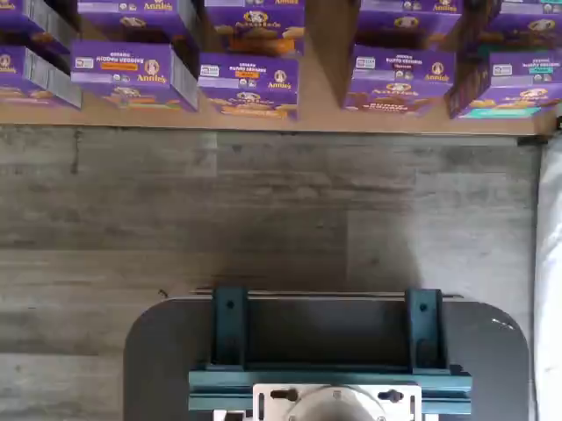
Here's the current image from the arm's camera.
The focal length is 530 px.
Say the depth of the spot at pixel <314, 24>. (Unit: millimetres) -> 918
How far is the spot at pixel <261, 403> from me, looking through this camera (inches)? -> 23.5
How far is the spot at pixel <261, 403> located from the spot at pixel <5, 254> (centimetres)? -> 66.6
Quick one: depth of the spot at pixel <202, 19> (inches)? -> 35.7
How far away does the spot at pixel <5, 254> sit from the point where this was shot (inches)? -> 39.7
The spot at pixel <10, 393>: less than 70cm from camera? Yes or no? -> No
